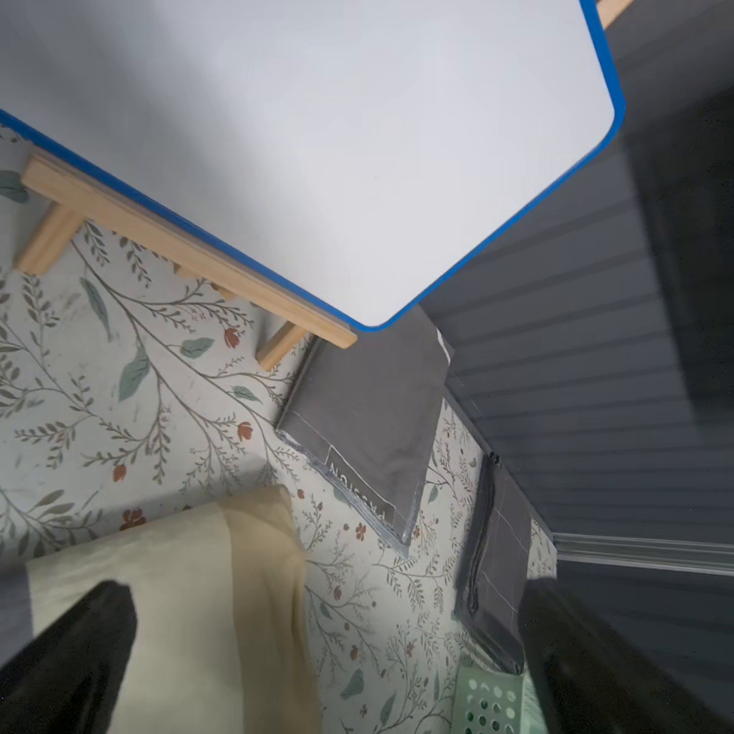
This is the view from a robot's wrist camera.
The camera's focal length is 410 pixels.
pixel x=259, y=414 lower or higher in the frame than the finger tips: higher
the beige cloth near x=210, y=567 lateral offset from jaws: left: 7.4 cm
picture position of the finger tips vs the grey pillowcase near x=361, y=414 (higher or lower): lower
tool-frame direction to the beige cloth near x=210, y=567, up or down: down
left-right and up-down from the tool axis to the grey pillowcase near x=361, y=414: right: 4.1 cm; down: 14.3 cm
